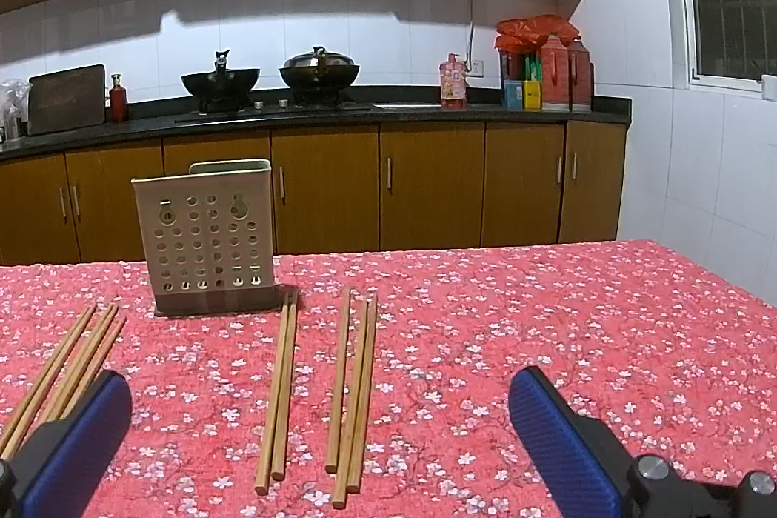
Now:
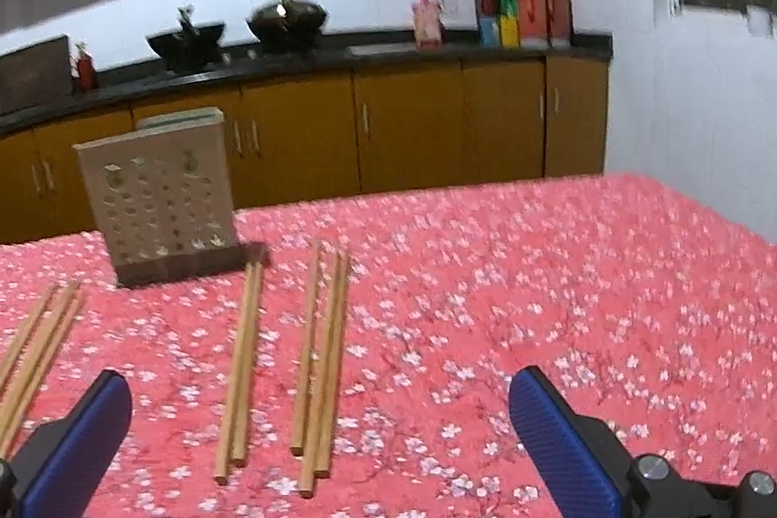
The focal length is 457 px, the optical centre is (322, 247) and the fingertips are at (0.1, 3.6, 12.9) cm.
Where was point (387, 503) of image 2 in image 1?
[410, 516]
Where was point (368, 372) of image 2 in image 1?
[394, 406]
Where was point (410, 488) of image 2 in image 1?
[430, 505]
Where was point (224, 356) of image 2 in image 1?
[262, 384]
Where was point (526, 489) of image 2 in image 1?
[531, 510]
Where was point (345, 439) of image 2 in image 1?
[373, 461]
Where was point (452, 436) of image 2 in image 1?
[467, 463]
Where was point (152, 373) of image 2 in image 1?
[194, 395]
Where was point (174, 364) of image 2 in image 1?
[215, 389]
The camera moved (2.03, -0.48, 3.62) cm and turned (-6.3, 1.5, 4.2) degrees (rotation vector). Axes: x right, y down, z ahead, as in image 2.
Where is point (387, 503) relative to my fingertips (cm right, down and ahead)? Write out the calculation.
Same point in image 1: (410, 516)
Lens distortion: too large to triangulate
Estimated depth ≈ 19.3 cm
Right of the camera ≈ 3.1 cm
Down from the camera ≈ 12.3 cm
Offset = (right, down, depth) - fingertips = (3.1, 12.3, 19.3) - (0.1, 3.6, 12.9) = (3.0, 8.7, 6.4) cm
Between the fingers? no
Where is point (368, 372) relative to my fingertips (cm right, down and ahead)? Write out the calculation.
Same point in image 1: (394, 406)
Lens distortion: too large to triangulate
Estimated depth ≈ 28.3 cm
Right of the camera ≈ 2.9 cm
Down from the camera ≈ 7.9 cm
Offset = (right, down, depth) - fingertips = (2.9, 7.9, 28.3) - (0.1, 3.6, 12.9) = (2.8, 4.3, 15.4) cm
Between the fingers? no
